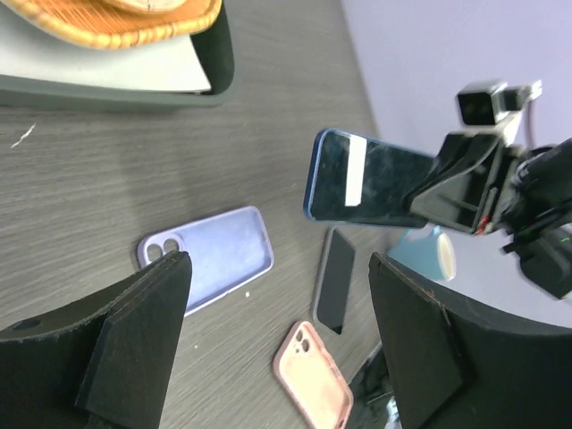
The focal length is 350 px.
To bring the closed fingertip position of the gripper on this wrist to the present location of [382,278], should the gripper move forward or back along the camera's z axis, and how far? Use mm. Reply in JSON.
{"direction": "back", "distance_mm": 20}

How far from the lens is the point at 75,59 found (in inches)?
9.71

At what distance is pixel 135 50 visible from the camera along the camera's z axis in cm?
28.4

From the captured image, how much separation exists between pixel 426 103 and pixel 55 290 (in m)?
0.731

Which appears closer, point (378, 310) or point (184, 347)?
point (378, 310)

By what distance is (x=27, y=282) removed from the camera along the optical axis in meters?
0.227

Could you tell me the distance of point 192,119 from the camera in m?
0.366

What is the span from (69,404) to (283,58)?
542 mm

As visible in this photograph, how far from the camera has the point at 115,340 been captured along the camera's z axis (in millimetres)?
82

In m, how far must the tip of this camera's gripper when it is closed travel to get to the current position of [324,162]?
0.126

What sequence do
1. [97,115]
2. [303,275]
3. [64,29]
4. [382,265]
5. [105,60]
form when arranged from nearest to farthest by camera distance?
1. [382,265]
2. [64,29]
3. [105,60]
4. [97,115]
5. [303,275]

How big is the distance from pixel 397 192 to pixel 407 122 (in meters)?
0.525

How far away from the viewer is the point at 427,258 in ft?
2.036

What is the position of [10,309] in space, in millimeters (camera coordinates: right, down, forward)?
(-173, 58, 217)

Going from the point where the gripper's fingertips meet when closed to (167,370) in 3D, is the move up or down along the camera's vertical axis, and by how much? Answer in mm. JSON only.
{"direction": "down", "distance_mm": 34}

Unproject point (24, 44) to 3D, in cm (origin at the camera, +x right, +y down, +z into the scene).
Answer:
(-16.7, -10.9, 22.1)

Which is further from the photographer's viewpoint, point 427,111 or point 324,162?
point 427,111

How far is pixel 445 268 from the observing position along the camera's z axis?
0.610m

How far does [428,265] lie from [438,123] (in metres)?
0.310

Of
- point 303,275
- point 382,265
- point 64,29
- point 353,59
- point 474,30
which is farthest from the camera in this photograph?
point 353,59

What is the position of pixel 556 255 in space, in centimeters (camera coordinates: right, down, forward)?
(29.0, 4.2, 37.3)

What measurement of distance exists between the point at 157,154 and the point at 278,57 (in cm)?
28.6

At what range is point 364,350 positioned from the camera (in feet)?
1.769

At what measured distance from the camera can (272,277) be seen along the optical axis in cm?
41.2

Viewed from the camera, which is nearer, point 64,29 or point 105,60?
point 64,29

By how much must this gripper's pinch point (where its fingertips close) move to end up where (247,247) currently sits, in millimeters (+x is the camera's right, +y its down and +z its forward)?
(-41, 16, 240)
